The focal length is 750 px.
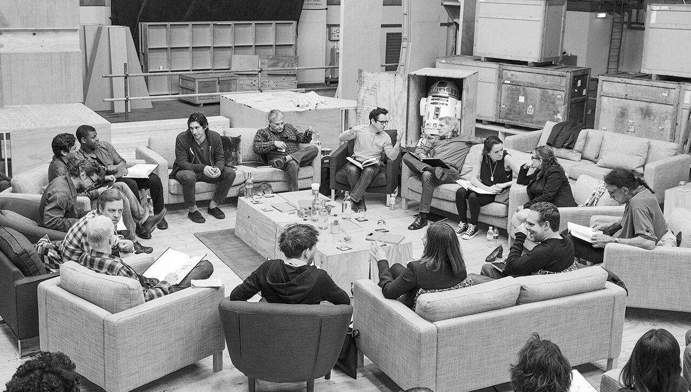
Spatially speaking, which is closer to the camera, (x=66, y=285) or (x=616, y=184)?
(x=66, y=285)

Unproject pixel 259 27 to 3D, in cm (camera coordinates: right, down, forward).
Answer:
(-161, -317, 1415)

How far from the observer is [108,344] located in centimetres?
390

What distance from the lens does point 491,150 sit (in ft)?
22.8

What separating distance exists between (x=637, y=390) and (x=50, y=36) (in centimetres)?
845

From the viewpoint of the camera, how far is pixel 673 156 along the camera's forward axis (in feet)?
25.7

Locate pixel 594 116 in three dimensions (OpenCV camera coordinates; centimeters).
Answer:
(369, -118, 1117)

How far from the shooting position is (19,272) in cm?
444

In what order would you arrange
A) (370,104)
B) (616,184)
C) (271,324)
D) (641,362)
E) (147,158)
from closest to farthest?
(641,362), (271,324), (616,184), (147,158), (370,104)

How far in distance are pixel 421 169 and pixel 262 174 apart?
5.38 ft

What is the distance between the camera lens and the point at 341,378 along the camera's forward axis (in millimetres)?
4484

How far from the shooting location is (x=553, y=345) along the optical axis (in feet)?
9.43

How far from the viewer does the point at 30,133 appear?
7688 millimetres

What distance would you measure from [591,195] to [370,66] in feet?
17.5

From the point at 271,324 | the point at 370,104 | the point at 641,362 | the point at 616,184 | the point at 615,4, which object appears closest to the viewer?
the point at 641,362

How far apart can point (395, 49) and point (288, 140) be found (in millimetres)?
7774

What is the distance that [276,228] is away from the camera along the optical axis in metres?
6.18

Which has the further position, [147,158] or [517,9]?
[517,9]

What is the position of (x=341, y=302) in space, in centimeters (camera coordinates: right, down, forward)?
(-2, 59, 415)

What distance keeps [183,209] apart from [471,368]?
14.9ft

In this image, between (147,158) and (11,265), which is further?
(147,158)

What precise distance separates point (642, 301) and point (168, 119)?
23.0 feet

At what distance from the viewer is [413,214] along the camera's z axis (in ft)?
25.7
